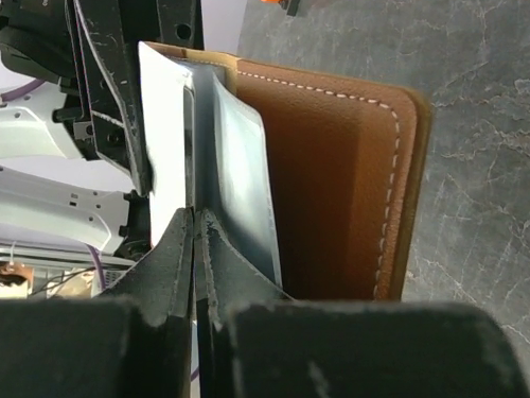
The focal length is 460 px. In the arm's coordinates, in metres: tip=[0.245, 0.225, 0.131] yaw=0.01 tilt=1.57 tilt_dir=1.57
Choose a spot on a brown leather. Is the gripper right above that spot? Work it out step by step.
Brown leather: at (346, 125)
Where the gripper would land: (523, 257)
Gap right in the image ≈ 0.056 m, after correcting for the viewing angle (in raw pixels, the point is left of the landing spot)
Gap up in the image ≈ -0.008 m, after correcting for the viewing angle (in raw pixels, the point is above the landing spot)
Image right, in the arm's axes = (cos(yaw), sin(yaw)) = (cos(0.01), sin(0.01)) = (1.000, 0.010)
Image up, in the arm's axes = (-sin(yaw), cos(yaw)) = (-0.010, 1.000)
Move = gap right × image right + gap up × image up = 0.056 × (1.000, 0.010) + (-0.008) × (-0.010, 1.000) = (0.056, -0.007) m
New position = tip + move = (0.245, 0.225) + (0.056, -0.007) = (0.301, 0.218) m
Length of the move = √(0.056² + (-0.007)²) = 0.056 m
Lined up (within 0.02 m)? 0.056 ≥ 0.02, so no
